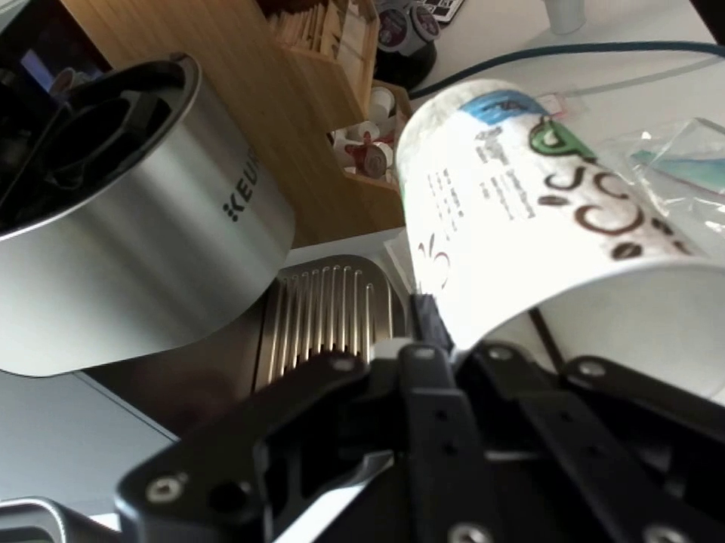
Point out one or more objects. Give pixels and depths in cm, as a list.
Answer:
- tilted cup [514,204]: 14.7 cm

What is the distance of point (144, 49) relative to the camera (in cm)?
41.8

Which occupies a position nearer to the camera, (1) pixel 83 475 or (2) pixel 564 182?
(2) pixel 564 182

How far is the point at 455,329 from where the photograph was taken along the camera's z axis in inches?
5.58

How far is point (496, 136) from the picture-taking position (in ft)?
0.569

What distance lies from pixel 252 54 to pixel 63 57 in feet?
0.461

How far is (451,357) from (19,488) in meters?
0.434

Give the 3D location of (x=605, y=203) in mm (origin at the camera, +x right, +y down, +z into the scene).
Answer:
(59, -17, 140)

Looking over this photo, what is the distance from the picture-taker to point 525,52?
658 mm

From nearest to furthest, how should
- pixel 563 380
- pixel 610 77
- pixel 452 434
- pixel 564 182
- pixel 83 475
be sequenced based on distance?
pixel 452 434 < pixel 563 380 < pixel 564 182 < pixel 83 475 < pixel 610 77

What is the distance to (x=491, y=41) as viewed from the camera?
70.9cm

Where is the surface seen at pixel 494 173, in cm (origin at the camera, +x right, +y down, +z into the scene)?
(3.7, -2.8, 16.0)

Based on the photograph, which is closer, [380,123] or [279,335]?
[279,335]

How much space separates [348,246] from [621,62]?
340mm

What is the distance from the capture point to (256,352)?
0.472 metres

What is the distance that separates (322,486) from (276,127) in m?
0.396

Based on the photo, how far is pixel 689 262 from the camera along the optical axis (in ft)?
0.415

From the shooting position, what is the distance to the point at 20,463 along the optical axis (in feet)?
1.247
